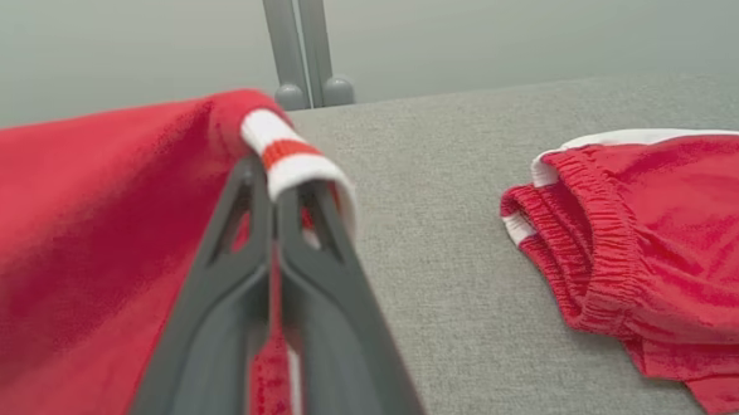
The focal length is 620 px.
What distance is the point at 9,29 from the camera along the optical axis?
741 mm

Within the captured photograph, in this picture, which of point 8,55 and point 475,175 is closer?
point 475,175

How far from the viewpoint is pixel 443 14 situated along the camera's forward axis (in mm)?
774

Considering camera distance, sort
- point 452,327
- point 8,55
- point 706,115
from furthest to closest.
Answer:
point 8,55
point 706,115
point 452,327

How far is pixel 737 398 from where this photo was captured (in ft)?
0.997

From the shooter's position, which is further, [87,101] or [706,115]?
[87,101]

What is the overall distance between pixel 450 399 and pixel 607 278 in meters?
0.089

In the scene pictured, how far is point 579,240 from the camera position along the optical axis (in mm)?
344

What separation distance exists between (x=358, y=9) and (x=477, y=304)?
1.694 ft

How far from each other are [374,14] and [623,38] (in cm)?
30.3

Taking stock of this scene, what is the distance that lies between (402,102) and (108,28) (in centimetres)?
44.7

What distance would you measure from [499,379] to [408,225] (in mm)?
112

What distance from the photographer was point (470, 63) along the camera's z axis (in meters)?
0.820

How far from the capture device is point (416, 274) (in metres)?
0.368

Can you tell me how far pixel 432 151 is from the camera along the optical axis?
0.465 meters

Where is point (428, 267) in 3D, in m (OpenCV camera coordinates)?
(0.032, 0.033, 0.373)

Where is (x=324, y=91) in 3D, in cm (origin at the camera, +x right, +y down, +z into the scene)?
(-6.0, -15.7, 83.7)

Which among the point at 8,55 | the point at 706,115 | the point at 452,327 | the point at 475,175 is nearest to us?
the point at 452,327

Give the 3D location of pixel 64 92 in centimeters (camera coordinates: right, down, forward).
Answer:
(-42.6, -15.8, 80.8)

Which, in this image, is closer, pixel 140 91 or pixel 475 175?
pixel 475 175

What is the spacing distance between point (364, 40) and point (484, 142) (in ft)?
1.239

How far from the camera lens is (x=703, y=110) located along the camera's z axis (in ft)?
1.594

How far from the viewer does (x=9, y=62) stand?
2.535ft
